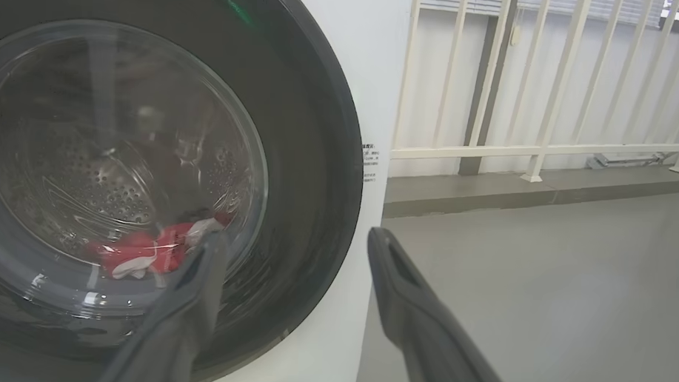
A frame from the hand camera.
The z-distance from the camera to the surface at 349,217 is 14.8 in.
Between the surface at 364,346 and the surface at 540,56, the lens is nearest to the surface at 364,346.
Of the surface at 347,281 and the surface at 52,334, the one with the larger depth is the surface at 347,281.
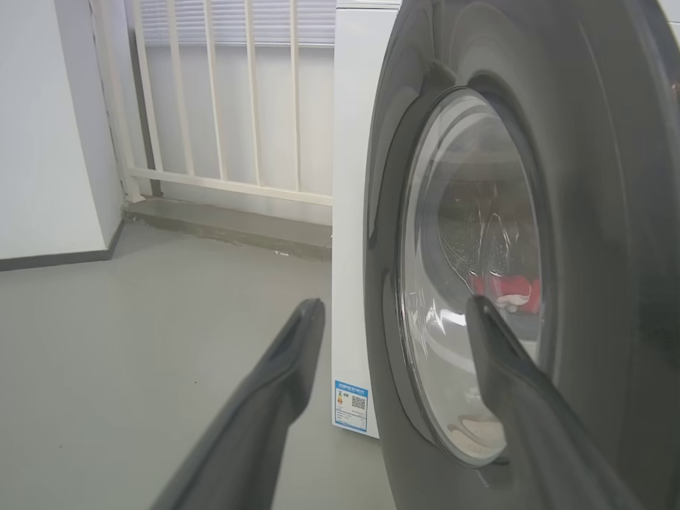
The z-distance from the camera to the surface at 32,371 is 36.3 in.
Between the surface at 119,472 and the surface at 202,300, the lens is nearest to the surface at 119,472.
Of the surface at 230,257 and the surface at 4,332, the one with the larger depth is the surface at 230,257.
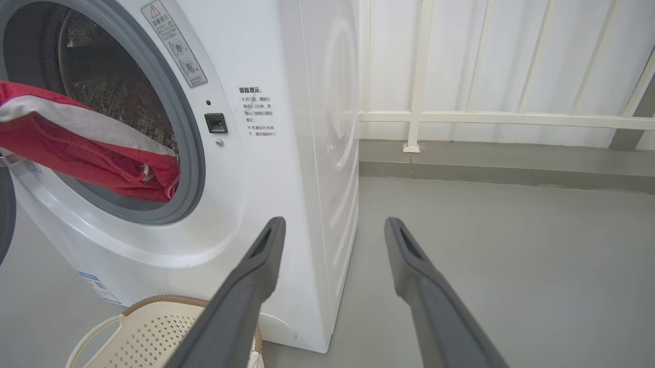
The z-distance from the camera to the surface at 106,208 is 16.4 in.
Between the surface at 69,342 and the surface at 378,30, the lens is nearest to the surface at 69,342.
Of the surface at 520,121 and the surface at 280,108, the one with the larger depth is the surface at 520,121.
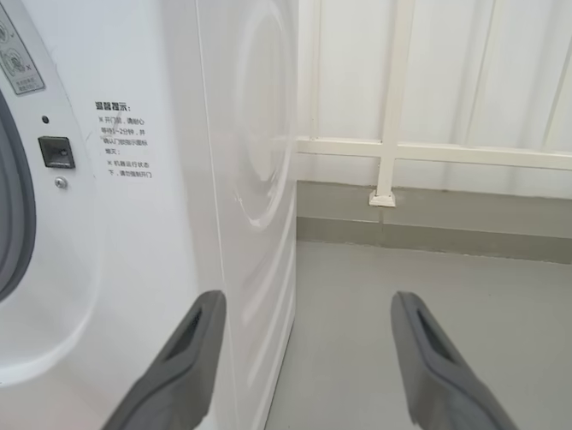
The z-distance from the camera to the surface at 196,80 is 10.5 in.
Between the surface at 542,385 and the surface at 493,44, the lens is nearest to the surface at 542,385.
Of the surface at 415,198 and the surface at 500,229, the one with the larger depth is the surface at 415,198.
